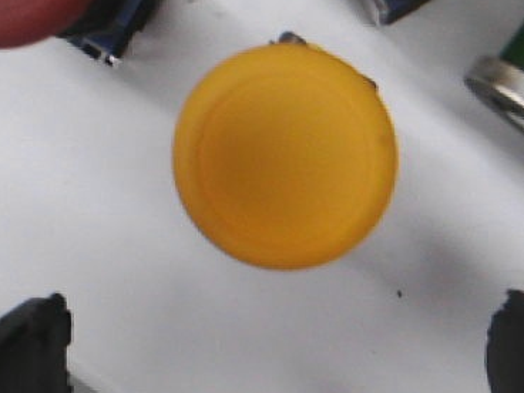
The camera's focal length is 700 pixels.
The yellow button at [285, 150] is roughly 3.7cm across.
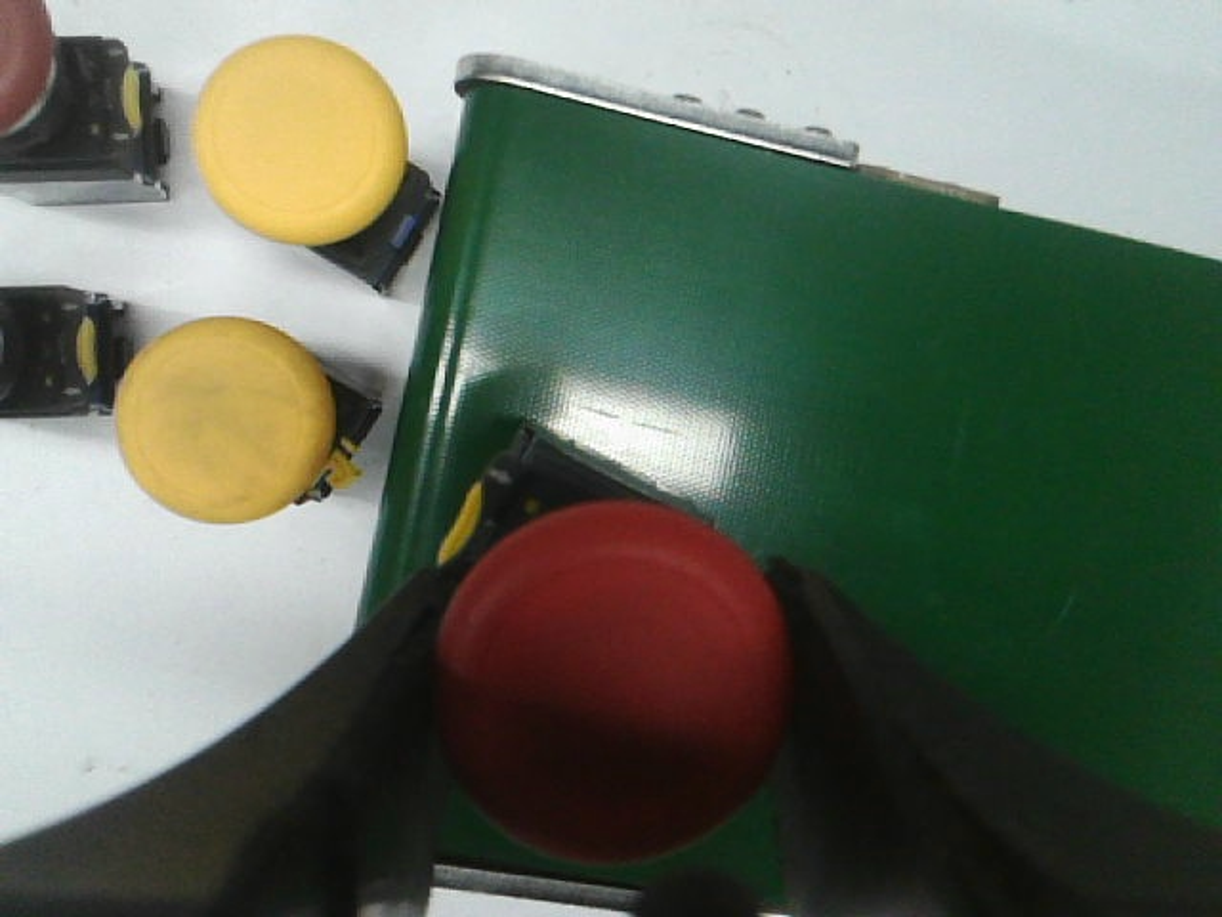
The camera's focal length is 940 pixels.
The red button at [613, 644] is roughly 3.6cm across.
